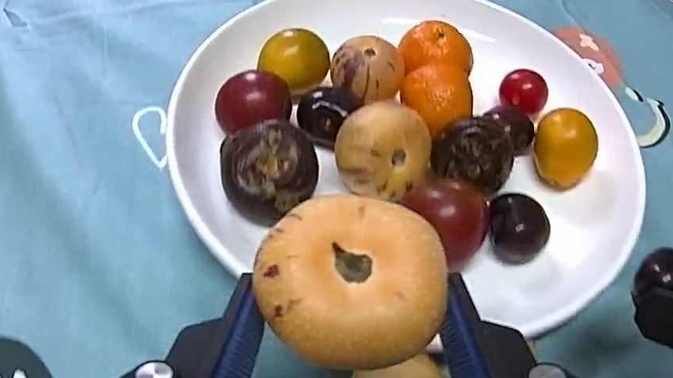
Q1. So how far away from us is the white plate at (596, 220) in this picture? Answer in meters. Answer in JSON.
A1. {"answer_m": 0.230}

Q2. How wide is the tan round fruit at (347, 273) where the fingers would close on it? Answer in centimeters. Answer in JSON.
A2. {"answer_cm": 4.4}

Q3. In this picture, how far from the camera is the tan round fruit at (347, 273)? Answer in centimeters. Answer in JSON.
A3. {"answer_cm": 10.6}

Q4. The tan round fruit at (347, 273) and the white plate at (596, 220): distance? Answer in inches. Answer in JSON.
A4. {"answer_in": 7.1}

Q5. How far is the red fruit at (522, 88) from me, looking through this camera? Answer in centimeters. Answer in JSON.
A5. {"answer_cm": 26.9}

